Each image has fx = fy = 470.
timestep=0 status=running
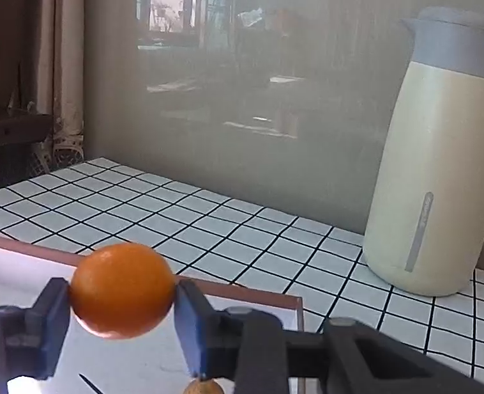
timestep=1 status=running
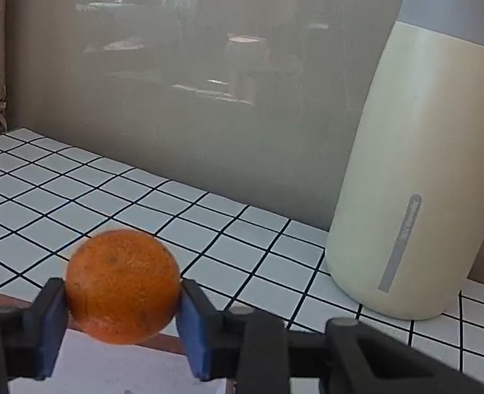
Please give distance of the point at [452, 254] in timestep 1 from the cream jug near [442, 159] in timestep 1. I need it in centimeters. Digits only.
7.6

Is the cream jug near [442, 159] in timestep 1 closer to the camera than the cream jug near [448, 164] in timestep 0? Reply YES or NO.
YES

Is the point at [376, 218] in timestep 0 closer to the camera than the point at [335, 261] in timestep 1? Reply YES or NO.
NO

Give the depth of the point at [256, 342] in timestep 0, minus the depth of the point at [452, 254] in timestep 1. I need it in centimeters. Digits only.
-25.1

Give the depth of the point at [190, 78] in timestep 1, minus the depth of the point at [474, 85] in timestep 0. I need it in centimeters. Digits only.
12.3

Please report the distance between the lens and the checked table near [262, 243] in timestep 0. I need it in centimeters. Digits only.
52.1

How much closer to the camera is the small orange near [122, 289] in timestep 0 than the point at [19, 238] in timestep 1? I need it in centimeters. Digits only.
23.5

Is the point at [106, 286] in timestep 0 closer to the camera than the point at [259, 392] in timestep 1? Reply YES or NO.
NO

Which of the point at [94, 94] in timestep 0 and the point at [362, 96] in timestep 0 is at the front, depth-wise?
point at [362, 96] in timestep 0

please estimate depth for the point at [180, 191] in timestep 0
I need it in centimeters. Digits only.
62.7

